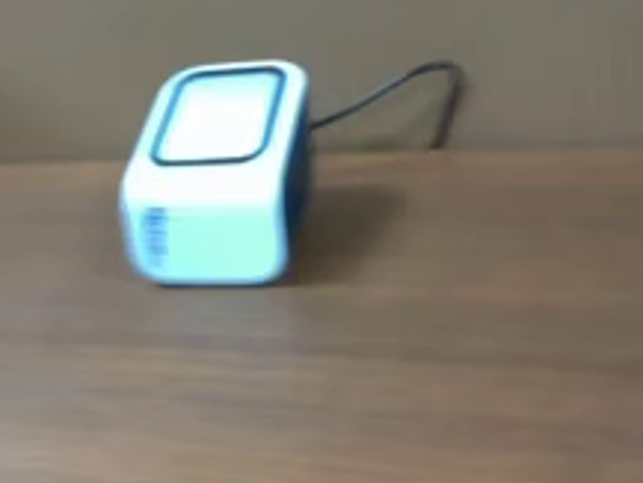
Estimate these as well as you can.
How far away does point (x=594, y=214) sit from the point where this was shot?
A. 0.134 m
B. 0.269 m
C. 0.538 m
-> C. 0.538 m
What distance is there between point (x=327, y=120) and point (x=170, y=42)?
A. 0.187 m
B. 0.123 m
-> B. 0.123 m
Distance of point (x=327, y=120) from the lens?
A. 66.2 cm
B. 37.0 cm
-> A. 66.2 cm
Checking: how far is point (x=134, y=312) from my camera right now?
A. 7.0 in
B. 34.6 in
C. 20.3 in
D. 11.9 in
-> C. 20.3 in
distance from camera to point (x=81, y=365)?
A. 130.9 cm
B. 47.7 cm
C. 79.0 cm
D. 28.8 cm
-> B. 47.7 cm
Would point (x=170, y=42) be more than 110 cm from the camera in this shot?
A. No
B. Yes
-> A. No
